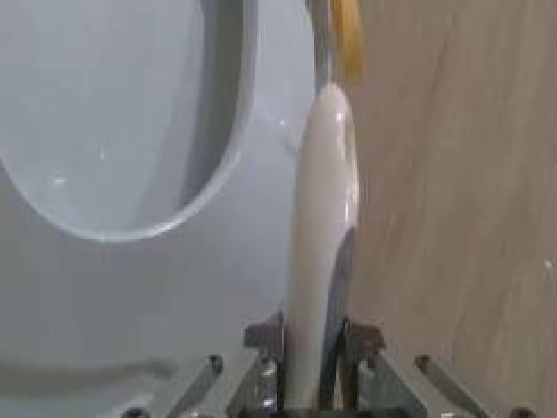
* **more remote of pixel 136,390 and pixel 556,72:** Pixel 556,72
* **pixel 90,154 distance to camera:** 40.4 centimetres
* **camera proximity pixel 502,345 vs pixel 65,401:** Pixel 65,401
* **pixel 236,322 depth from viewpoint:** 43.9 centimetres
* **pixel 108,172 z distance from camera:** 41.1 centimetres
